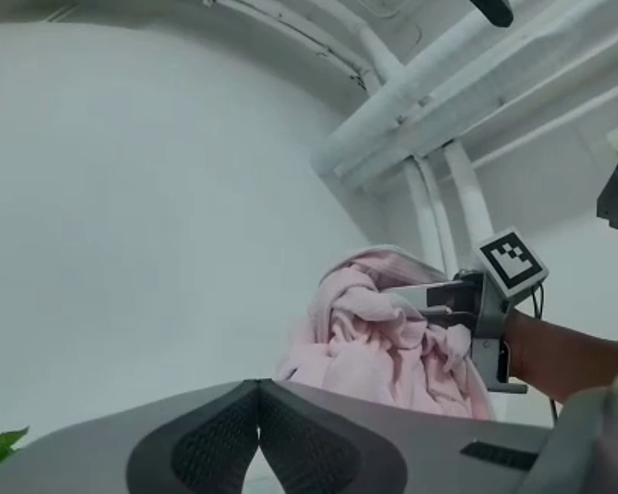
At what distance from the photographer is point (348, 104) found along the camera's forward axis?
168.2 centimetres

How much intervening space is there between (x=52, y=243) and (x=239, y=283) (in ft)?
1.84

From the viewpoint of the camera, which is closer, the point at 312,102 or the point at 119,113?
the point at 119,113

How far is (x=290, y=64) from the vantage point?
140.5cm

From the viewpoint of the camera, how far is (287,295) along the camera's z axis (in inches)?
31.07

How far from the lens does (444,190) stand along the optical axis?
1136 millimetres

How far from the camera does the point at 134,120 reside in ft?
2.03

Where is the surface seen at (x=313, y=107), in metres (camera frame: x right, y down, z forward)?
(0.056, -0.862, 1.336)

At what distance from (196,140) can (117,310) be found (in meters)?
0.65

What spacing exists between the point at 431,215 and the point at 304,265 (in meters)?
0.57

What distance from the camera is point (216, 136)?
815 millimetres

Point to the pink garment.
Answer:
(378, 341)

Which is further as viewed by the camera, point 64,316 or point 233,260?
point 233,260

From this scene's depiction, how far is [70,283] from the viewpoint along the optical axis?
1.253ft

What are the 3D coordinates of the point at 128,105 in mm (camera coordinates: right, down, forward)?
(-633, -552, 618)

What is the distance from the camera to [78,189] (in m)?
0.45

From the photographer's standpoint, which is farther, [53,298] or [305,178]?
[305,178]

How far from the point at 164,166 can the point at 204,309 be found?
0.49 meters
